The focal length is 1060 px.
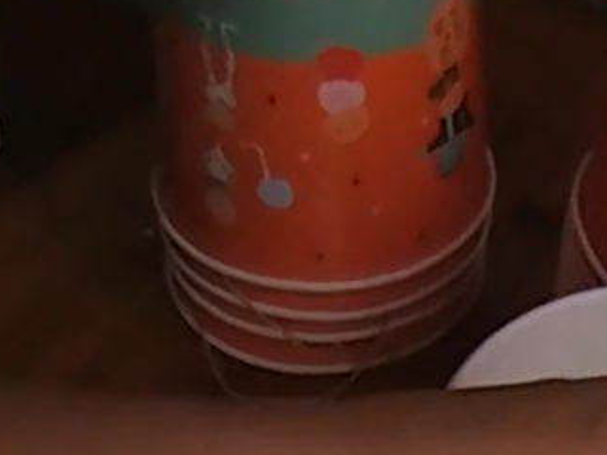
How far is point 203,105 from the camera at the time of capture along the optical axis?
0.44m

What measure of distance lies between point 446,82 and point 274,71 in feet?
0.25

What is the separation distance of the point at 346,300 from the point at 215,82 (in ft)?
0.38

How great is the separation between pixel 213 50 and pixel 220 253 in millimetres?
100

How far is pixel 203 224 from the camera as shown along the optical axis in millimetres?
479

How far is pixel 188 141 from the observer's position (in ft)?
1.52

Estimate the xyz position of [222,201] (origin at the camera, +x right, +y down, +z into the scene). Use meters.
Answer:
(-0.035, -0.011, 0.467)

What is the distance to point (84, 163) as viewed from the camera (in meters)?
0.61

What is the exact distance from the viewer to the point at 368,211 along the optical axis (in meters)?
0.45

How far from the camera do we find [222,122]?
0.44 metres

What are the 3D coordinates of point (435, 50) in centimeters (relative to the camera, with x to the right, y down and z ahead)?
(5.3, -7.1, 42.9)

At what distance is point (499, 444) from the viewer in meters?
0.23

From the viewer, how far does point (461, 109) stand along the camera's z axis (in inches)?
17.95

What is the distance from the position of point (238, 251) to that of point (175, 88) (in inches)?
2.96

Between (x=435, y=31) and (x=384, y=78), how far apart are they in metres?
0.03

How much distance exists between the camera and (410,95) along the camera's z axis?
43.3 centimetres

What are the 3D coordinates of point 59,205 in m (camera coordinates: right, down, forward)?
(-0.132, -0.011, 0.596)
